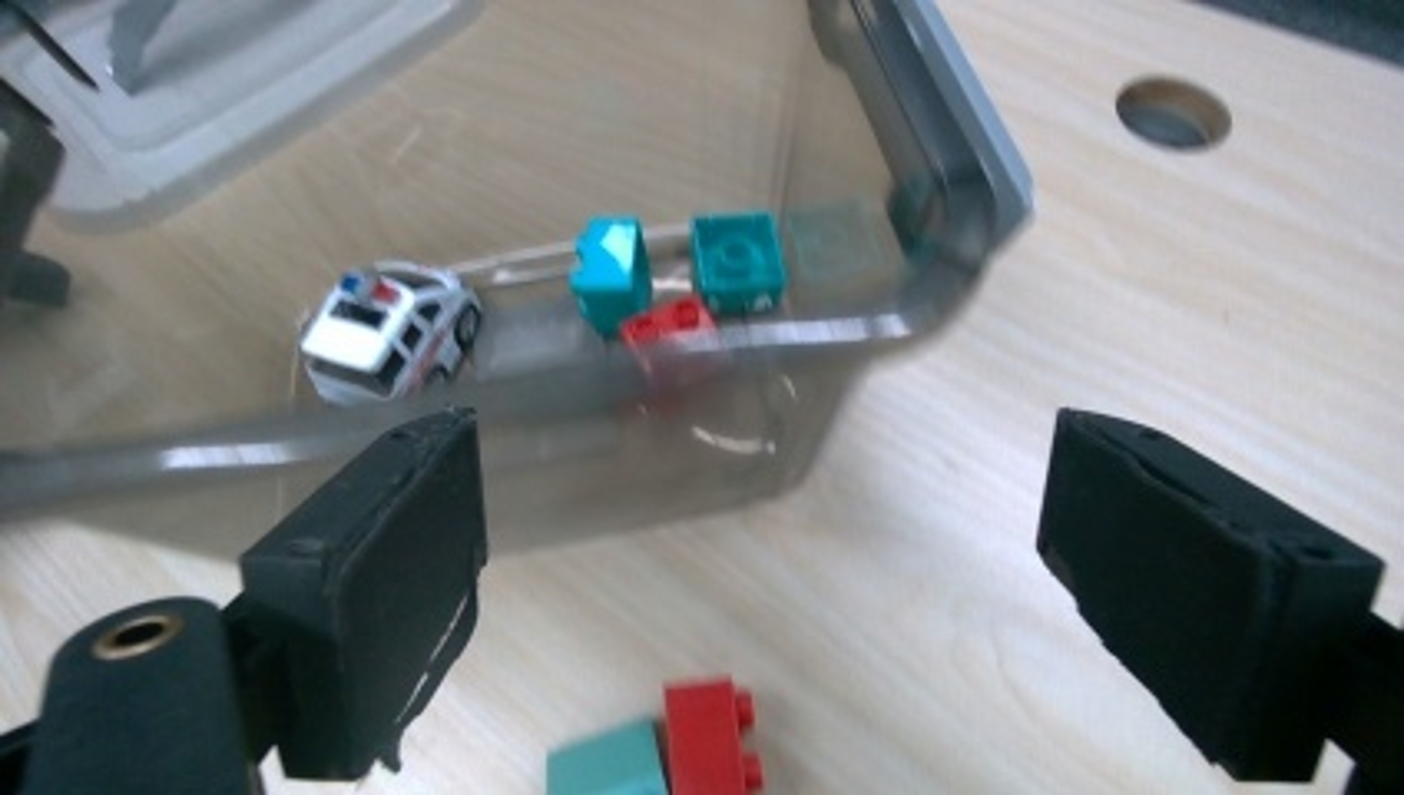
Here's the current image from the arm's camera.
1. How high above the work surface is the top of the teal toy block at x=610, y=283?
0.038 metres.
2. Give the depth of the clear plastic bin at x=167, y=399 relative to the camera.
0.284 metres.
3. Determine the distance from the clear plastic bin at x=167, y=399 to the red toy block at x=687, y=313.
0.210 metres.
